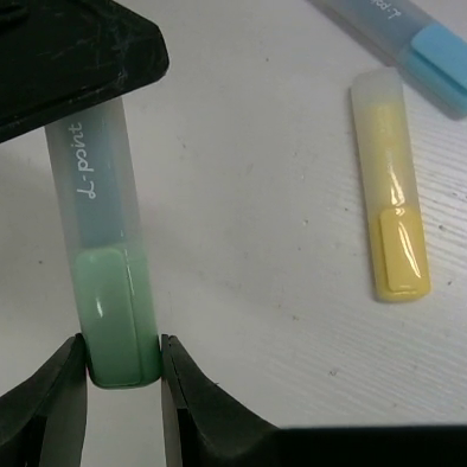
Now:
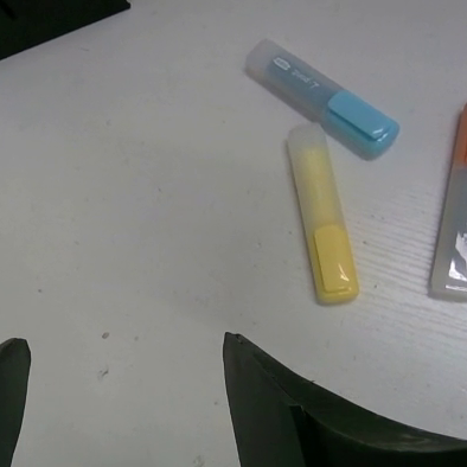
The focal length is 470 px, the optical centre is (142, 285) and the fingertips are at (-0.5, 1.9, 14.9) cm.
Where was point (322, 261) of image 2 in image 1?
[387, 252]
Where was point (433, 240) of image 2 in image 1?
out of view
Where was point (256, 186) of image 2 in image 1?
[306, 147]
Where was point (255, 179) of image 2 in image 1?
[305, 138]
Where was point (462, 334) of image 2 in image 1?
out of view
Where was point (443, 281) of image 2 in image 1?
out of view
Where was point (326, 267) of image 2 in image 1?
[392, 260]
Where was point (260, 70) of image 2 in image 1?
out of view
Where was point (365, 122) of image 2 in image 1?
[460, 70]
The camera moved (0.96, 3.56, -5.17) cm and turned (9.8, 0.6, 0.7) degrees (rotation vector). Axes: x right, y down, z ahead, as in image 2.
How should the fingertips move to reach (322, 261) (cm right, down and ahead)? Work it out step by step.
Same point in image 1: (387, 252)
Lens distortion: small
Without the rotation = (387, 252) rotated by (-9.8, -0.6, -0.7) degrees = (381, 330)
Parallax in y = 330 − 261 = 69 px
Pixels from centre = 330 − 285 = 45 px
Depth = (focal length × move down − pixels from centre × move ahead) ÷ parallax = (470 × 3.56 − 45 × (-5.17)) ÷ 69 = (1673.2 − (-232.65)) ÷ 69 = 1905.85 ÷ 69 = 27.6 cm
Right of the camera = (x − centre x) × depth ÷ focal length = (322 − 142) × 27.6 ÷ 470 = 10.6 cm
Down from the camera = (y − centre y) × depth ÷ focal length = (261 − 285) × 27.6 ÷ 470 = -1.4 cm
Offset = (right, down, depth) − fingertips = (10.6, -1.4, 27.6) − (-0.5, 1.9, 14.9) = (11.1, -3.3, 12.7) cm
Would the fingertips close on that exact spot? no
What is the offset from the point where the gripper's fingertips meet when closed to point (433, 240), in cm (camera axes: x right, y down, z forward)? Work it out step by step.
Same point in image 1: out of view, so can't triangulate
Estimated depth ≈ 27.2 cm
Right of the camera ≈ 17.1 cm
Down from the camera ≈ -2.7 cm
Offset = (right, down, depth) − fingertips = (17.1, -2.7, 27.2) − (-0.5, 1.9, 14.9) = (17.6, -4.6, 12.3) cm
Would the fingertips close on that exact spot? no
